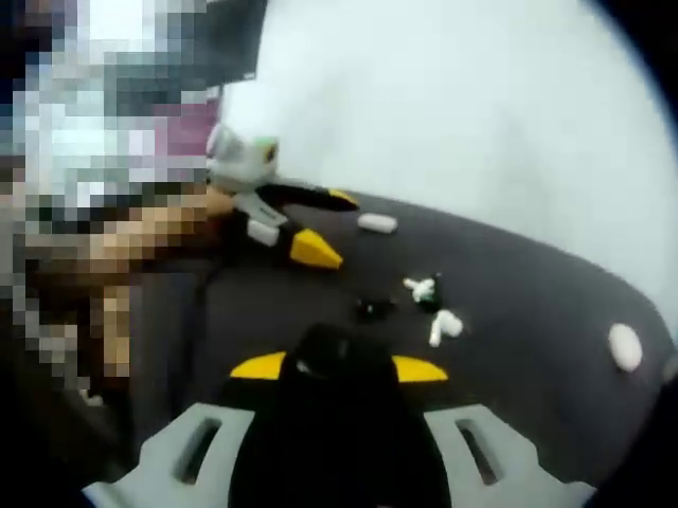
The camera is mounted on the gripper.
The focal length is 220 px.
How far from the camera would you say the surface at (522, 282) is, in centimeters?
21.3
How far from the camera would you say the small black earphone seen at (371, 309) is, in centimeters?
16.6
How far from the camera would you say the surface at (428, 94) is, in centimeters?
47.9
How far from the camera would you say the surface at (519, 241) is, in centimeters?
37.1
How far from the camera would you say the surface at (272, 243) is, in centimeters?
21.8
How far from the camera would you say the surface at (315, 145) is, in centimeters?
89.6
